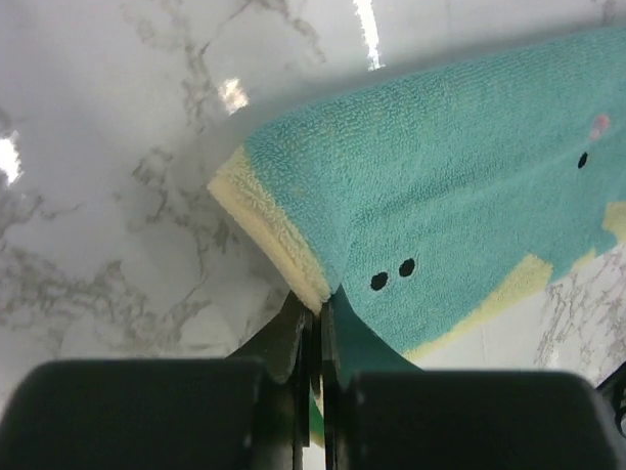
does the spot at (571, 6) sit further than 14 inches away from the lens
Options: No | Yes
No
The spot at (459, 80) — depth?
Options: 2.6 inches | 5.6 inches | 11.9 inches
5.6 inches
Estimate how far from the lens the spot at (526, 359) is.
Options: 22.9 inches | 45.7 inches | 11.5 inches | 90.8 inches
11.5 inches
